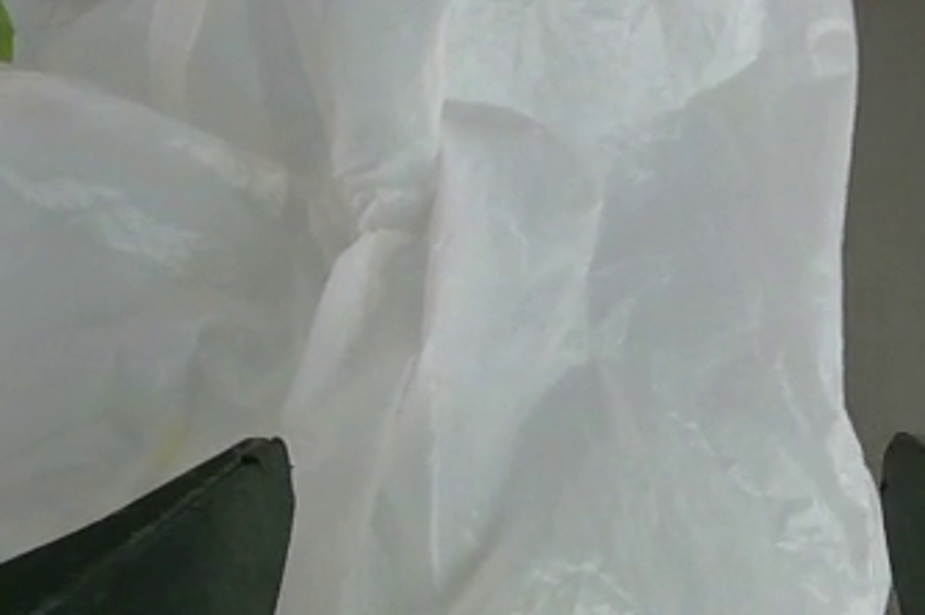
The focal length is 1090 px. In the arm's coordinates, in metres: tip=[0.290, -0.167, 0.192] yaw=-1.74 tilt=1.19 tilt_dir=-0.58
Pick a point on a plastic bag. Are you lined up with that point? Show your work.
Plastic bag: at (436, 181)
Going straight down, the gripper lands at: (328, 468)
Gap right in the picture ~ 0.020 m
Gap up in the picture ~ 0.057 m
Picture right, in the arm's axes = (cos(yaw), sin(yaw)) = (cos(-1.74), sin(-1.74)) = (-0.168, -0.986)
Picture up, in the arm's axes = (-sin(yaw), cos(yaw)) = (0.986, -0.168)
Move = gap right * picture right + gap up * picture up = 0.020 * (-0.168, -0.986) + 0.057 * (0.986, -0.168) = (0.053, -0.029) m
Goal = tip + move = (0.290, -0.167) + (0.053, -0.029) = (0.343, -0.196) m
Length of the move = sqrt(0.053**2 + (-0.029)**2) = 0.060 m
Lined up (within 0.02 m)? 0.060 >= 0.02, so no
